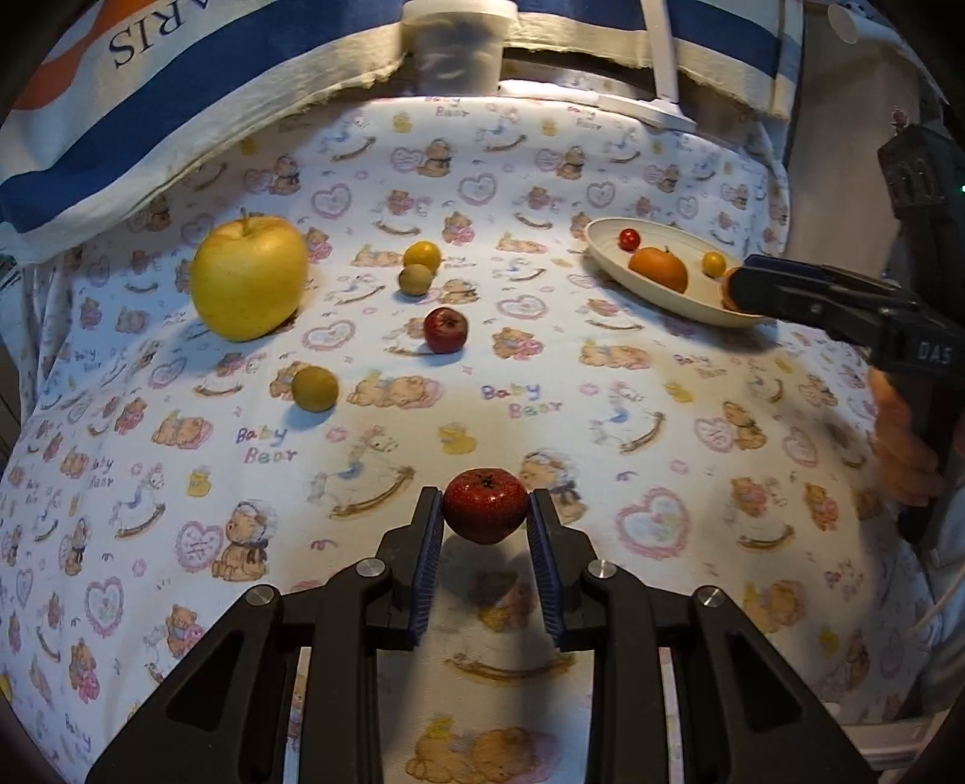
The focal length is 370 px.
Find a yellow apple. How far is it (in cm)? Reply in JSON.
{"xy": [249, 268], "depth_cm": 17.8}
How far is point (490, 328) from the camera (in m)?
0.229
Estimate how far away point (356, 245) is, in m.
0.295
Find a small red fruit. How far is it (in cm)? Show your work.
Position in the image: (484, 505)
Opposite edges: (453, 530), (516, 477)
Span in the image = sqrt((516 - 453)^2 + (530 - 477)^2) = 82 px
Real span: about 2.6 cm
Depth = focal length * real span / span in the image = 370 * 2.6 / 82 = 11.7 cm
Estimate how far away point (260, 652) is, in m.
0.048
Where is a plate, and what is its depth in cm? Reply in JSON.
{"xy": [655, 292], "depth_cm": 23.7}
